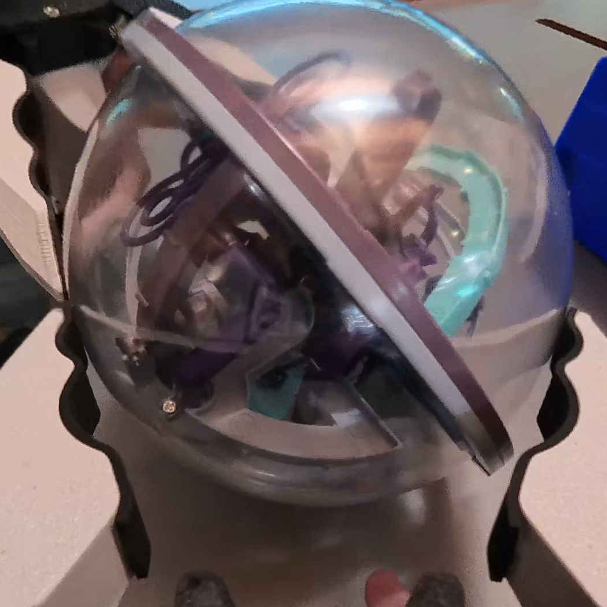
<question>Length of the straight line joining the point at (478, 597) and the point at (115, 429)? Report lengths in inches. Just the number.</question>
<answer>6.5</answer>
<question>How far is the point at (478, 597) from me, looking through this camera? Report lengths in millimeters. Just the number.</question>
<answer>154</answer>
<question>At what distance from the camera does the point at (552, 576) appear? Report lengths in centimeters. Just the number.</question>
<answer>6.0</answer>
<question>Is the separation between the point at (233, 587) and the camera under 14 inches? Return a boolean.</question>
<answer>true</answer>
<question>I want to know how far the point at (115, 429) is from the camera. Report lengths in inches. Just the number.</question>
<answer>8.4</answer>
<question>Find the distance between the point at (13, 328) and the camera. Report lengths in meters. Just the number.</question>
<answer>1.300</answer>
